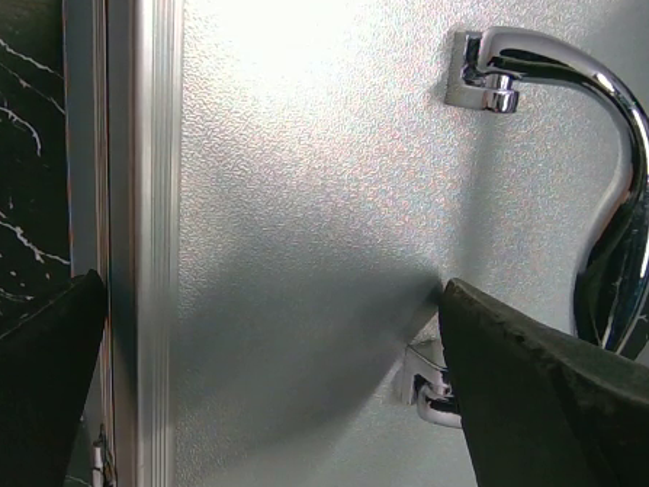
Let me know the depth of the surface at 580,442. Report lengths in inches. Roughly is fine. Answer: 3 inches
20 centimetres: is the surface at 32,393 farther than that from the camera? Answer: Nope
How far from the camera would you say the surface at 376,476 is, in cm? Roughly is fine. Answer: 16 centimetres
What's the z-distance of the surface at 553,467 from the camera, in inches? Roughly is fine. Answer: 4 inches
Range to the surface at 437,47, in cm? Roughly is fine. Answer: 13 centimetres
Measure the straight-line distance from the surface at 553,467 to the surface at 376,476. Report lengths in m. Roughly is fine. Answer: 0.08 metres
